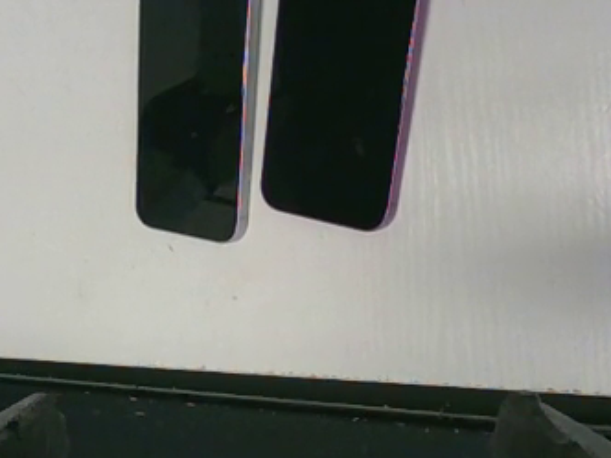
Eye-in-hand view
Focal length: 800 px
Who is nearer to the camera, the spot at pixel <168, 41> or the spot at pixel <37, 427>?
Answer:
The spot at pixel <37, 427>.
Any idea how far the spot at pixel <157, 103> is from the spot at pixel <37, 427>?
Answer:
31.3 centimeters.
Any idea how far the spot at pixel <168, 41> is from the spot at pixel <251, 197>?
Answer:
9.1 centimeters.
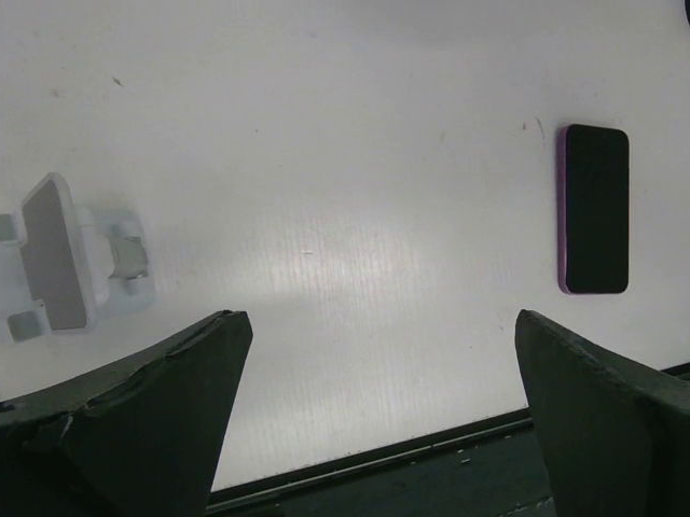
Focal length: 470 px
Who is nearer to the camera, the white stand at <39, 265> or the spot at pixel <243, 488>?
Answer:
The white stand at <39, 265>.
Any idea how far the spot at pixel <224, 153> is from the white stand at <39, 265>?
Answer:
13.8 centimeters.
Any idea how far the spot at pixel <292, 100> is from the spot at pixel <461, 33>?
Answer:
15.4 centimeters.
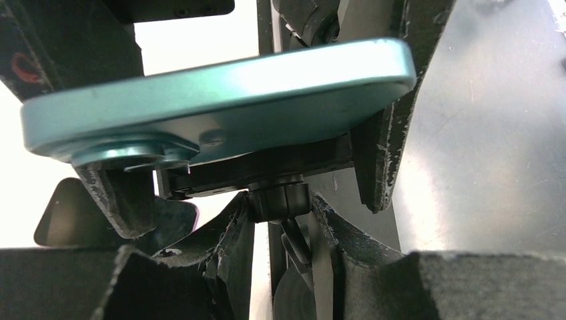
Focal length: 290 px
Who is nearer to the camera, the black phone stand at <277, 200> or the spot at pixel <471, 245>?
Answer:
The black phone stand at <277, 200>.
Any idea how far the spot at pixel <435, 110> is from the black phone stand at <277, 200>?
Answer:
37.2 centimeters.
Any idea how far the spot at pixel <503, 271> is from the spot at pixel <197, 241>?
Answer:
7.2 centimeters.
